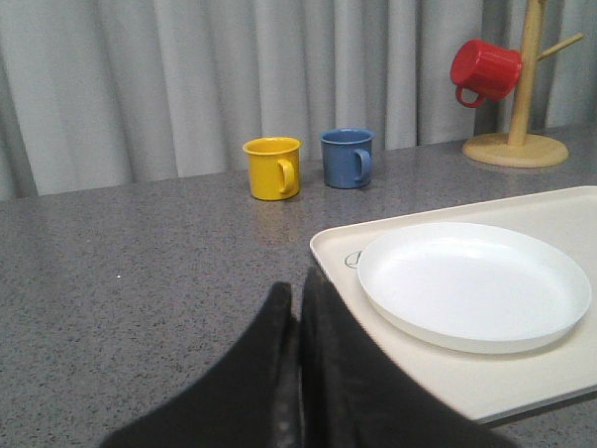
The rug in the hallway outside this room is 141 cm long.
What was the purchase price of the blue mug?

The photo cannot show that.

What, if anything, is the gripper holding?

The gripper does not appear to be holding anything.

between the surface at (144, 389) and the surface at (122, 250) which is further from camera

the surface at (122, 250)

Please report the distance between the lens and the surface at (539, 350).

about 34.5 centimeters

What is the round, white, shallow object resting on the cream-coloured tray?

It is a white plate.

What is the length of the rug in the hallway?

141 cm.

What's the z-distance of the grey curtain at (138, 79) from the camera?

about 69.7 centimeters

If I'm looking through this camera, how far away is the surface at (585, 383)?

about 30.7 centimeters

